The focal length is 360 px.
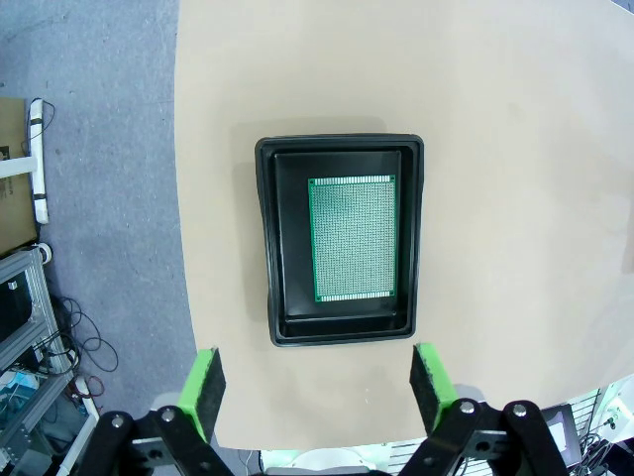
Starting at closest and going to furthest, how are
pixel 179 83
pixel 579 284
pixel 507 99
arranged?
pixel 179 83 < pixel 507 99 < pixel 579 284

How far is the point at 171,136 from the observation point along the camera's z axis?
1097 mm

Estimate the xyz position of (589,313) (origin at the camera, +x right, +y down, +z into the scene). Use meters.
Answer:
(0.377, 0.098, 0.386)

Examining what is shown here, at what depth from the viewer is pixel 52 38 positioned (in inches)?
36.90

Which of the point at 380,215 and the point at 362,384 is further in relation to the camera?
the point at 362,384

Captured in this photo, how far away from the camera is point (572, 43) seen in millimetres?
285

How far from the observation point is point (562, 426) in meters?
0.581

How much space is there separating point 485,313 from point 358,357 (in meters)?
0.152

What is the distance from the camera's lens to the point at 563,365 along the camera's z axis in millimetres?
407

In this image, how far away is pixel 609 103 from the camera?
30.7cm

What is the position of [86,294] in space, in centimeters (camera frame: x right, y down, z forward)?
(-93.7, 20.7, 123.9)

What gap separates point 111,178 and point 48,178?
12.15 inches

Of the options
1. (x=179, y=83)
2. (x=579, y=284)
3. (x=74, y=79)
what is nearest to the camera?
(x=179, y=83)

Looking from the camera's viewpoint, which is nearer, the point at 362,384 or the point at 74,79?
the point at 362,384

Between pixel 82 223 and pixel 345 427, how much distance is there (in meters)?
1.233

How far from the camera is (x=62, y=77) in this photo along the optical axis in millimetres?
991

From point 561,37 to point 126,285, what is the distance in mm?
1440

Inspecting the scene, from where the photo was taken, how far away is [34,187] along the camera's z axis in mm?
1059

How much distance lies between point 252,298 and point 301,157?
14.4 centimetres

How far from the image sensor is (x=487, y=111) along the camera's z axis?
30.6 cm

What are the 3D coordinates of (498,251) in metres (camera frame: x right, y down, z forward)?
(0.193, 0.009, 0.347)

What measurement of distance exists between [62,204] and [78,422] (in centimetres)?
119.9

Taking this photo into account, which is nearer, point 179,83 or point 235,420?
point 179,83
